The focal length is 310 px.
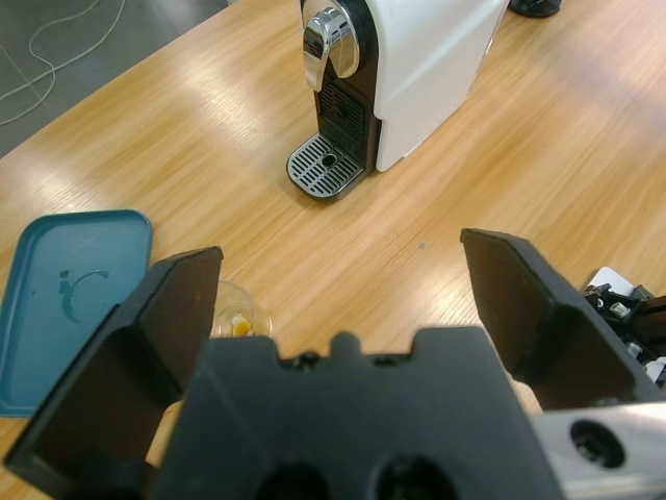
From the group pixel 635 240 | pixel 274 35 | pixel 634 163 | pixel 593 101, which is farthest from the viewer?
pixel 274 35

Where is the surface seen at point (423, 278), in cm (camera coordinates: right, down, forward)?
(9.9, 1.0, 36.7)

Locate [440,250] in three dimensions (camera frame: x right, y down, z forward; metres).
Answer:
(0.123, -0.024, 0.378)

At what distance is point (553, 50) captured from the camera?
479mm

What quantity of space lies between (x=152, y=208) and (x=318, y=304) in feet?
0.831

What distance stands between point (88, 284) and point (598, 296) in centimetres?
57.8

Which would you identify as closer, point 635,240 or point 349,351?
point 349,351

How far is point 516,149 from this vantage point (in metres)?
0.421

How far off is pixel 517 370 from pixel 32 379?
18.83 inches

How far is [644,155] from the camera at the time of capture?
41.4 cm

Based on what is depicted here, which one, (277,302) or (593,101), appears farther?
(593,101)

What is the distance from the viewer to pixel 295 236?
0.387 metres

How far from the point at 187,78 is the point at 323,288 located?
0.393 meters

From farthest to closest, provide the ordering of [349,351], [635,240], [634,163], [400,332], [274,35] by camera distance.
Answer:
1. [274,35]
2. [634,163]
3. [635,240]
4. [400,332]
5. [349,351]

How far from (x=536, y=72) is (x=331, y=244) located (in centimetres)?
41.8

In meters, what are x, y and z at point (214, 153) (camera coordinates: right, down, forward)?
(-0.173, -0.161, 0.427)

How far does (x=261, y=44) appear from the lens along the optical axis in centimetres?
49.1

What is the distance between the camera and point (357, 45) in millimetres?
248

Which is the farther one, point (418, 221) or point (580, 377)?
point (418, 221)

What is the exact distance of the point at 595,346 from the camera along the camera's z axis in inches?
2.55

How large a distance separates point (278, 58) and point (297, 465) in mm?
572

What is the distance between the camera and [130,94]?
1.516 ft

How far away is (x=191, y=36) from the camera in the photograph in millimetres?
499
